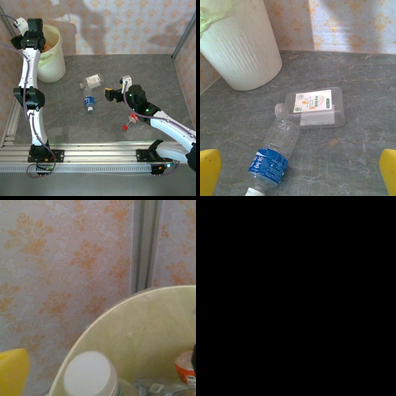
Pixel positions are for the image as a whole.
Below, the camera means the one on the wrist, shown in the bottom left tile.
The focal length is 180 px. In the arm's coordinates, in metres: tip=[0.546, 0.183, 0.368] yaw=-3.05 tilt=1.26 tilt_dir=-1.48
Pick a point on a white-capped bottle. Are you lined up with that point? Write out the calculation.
White-capped bottle: at (89, 376)
Spot straight below the gripper: (111, 385)
Error right in the picture ≈ -0.015 m
Error up in the picture ≈ 0.007 m
Picture right, in the arm's axes = (cos(yaw), sin(yaw)) = (cos(-3.05), sin(-3.05)) = (-0.996, -0.091)
Picture up, in the arm's axes = (-sin(yaw), cos(yaw)) = (0.091, -0.996)
Move = error right × picture right + error up × picture up = -0.015 × (-0.996, -0.091) + 0.007 × (0.091, -0.996) = (0.016, -0.006) m
New position = tip + move = (0.546, 0.183) + (0.016, -0.006) = (0.562, 0.177) m
Length of the move = √(0.016² + (-0.006)²) = 0.017 m
Lined up (within 0.02 m)? 0.017 < 0.02, so yes
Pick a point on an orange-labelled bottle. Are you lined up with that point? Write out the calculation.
Orange-labelled bottle: at (187, 368)
Spot straight below the gripper: (111, 385)
Error right in the picture ≈ 0.094 m
Error up in the picture ≈ 0.047 m
Picture right, in the arm's axes = (cos(yaw), sin(yaw)) = (cos(-3.05), sin(-3.05)) = (-0.996, -0.091)
Picture up, in the arm's axes = (-sin(yaw), cos(yaw)) = (0.091, -0.996)
Move = error right × picture right + error up × picture up = 0.094 × (-0.996, -0.091) + 0.047 × (0.091, -0.996) = (-0.089, -0.055) m
New position = tip + move = (0.546, 0.183) + (-0.089, -0.055) = (0.457, 0.128) m
Length of the move = √((-0.089)² + (-0.055)²) = 0.105 m
Lined up (within 0.02 m)? 0.105 ≥ 0.02, so no
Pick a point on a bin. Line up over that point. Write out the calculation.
Bin: at (146, 322)
Spot straight below the gripper: (111, 385)
Error right in the picture ≈ 0.043 m
Error up in the picture ≈ 0.080 m
Picture right, in the arm's axes = (cos(yaw), sin(yaw)) = (cos(-3.05), sin(-3.05)) = (-0.996, -0.091)
Picture up, in the arm's axes = (-sin(yaw), cos(yaw)) = (0.091, -0.996)
Move = error right × picture right + error up × picture up = 0.043 × (-0.996, -0.091) + 0.080 × (0.091, -0.996) = (-0.036, -0.084) m
New position = tip + move = (0.546, 0.183) + (-0.036, -0.084) = (0.510, 0.099) m
Length of the move = √((-0.036)² + (-0.084)²) = 0.091 m
Lined up already (within 0.02 m)? 0.091 ≥ 0.02, so no
